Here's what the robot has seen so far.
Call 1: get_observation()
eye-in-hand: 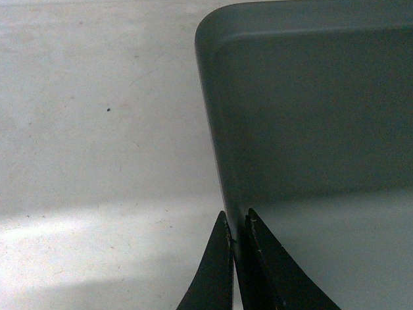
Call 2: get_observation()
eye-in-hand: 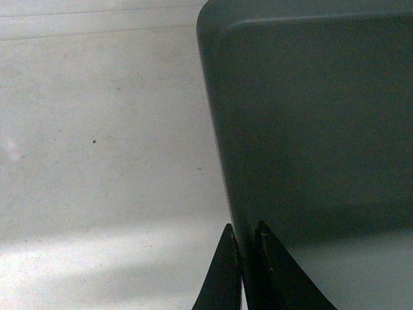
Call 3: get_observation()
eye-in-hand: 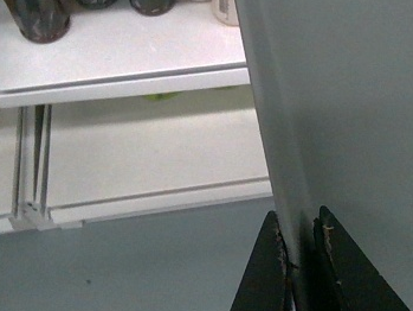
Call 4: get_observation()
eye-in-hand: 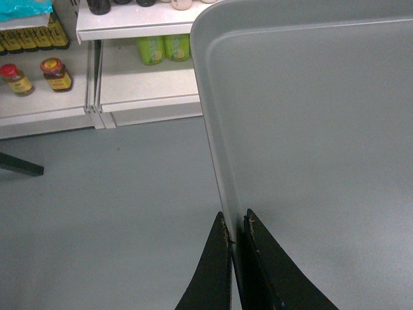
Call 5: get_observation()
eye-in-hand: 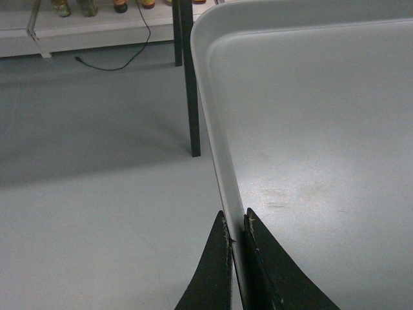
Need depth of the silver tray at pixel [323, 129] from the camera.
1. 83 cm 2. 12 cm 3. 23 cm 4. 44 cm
2.

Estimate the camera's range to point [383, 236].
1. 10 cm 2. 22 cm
1.

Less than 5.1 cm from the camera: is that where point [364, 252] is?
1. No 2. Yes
1.

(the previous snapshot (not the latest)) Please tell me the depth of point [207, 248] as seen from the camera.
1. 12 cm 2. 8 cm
2.

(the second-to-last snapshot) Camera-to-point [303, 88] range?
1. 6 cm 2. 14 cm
2.

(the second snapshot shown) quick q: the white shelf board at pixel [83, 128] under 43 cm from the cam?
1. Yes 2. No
1.

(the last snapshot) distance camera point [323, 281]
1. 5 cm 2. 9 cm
2.

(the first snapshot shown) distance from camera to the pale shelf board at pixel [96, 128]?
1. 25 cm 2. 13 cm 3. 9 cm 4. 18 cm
4.

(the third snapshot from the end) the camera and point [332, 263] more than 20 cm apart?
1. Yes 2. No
2.

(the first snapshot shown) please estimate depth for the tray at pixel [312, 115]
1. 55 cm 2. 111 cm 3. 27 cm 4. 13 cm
4.

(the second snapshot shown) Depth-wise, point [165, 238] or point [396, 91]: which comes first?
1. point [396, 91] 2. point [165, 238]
1.

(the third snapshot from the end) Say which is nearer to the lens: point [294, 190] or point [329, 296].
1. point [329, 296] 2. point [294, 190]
1.

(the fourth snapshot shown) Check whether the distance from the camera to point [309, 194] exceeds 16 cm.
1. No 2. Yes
1.

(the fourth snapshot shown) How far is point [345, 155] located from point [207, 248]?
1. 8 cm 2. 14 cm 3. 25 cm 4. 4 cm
1.

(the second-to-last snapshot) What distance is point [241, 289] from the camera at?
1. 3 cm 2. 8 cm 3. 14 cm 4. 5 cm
2.

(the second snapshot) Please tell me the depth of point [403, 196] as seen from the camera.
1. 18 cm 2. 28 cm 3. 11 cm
3.

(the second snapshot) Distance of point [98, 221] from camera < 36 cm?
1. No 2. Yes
2.

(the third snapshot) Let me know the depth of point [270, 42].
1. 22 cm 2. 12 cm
2.

